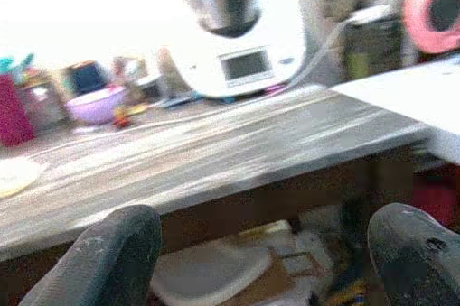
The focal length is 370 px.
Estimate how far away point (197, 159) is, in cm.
51.7
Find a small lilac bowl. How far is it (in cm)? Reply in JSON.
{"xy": [93, 107], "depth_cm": 81.1}
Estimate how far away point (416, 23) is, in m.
0.71
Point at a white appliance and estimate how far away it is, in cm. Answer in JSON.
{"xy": [220, 62], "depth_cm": 77.2}
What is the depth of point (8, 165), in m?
0.65
